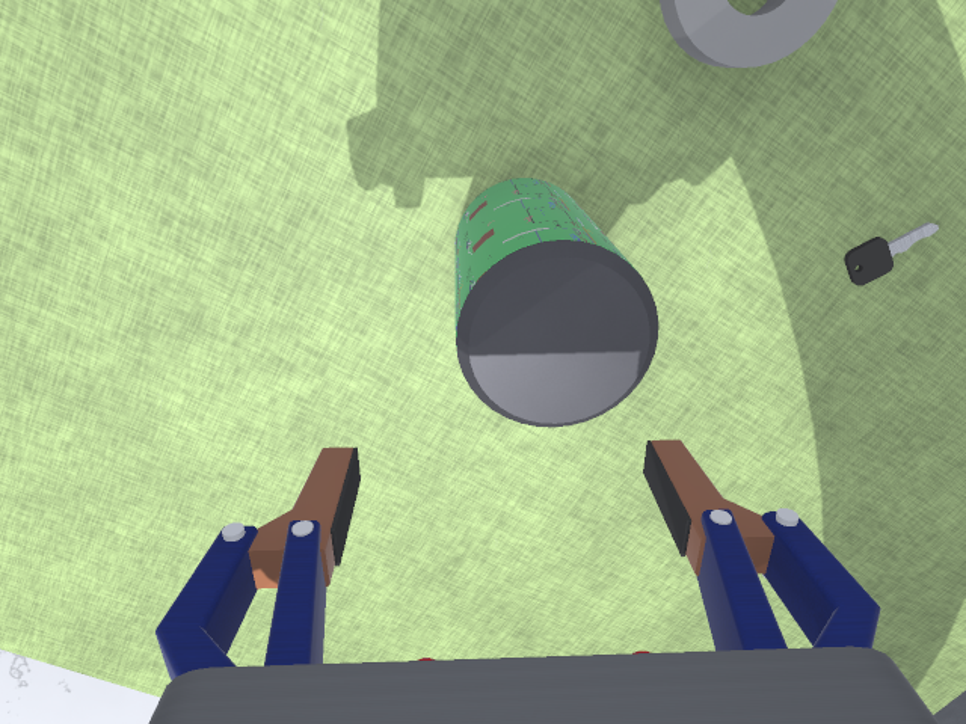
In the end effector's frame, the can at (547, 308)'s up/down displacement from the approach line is 32mm up.
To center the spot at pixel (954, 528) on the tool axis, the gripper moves 306mm right and 170mm down.
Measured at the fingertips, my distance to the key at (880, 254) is 255mm.
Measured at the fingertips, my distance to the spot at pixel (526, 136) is 173mm.
